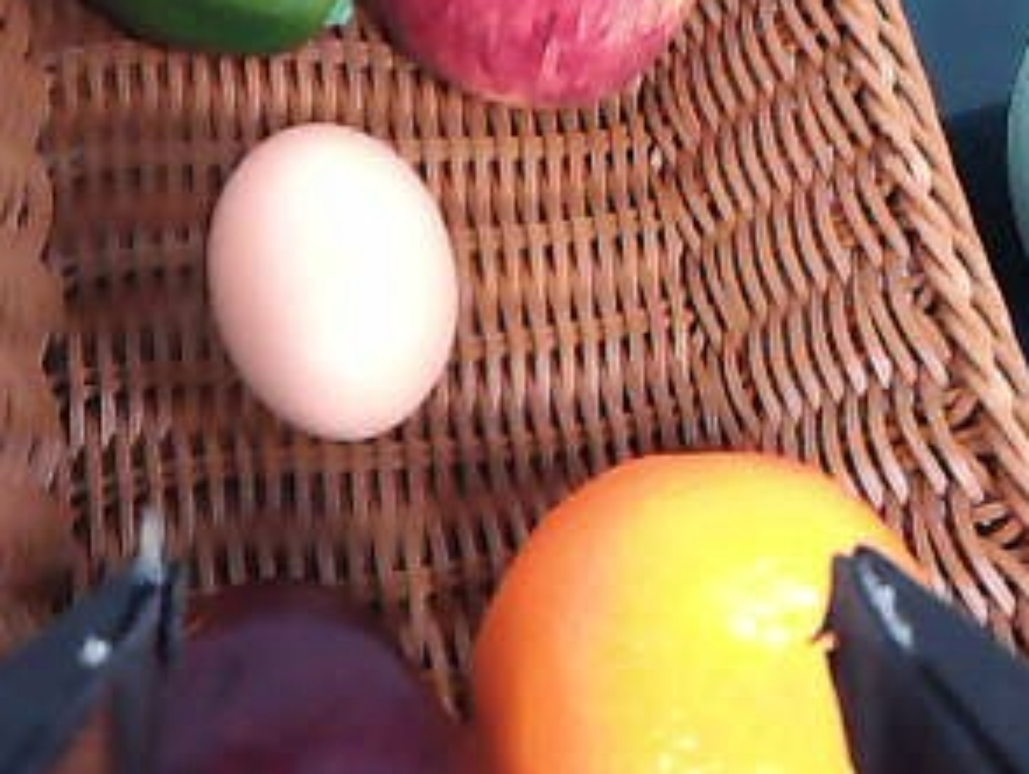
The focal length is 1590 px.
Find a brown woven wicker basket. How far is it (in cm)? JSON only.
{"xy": [729, 257], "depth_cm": 32.8}
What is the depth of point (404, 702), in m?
0.224
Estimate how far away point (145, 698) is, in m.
0.113
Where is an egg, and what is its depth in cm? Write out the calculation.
Pixel: (330, 274)
Edge pixels: (332, 127), (332, 436)
Size in pixels = 436 - 127 = 309 px
Physical size ≈ 5.6 cm
Distance = focal length × physical size / size in pixels = 1590 × 5.6 / 309 = 28.8 cm
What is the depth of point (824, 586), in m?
0.246
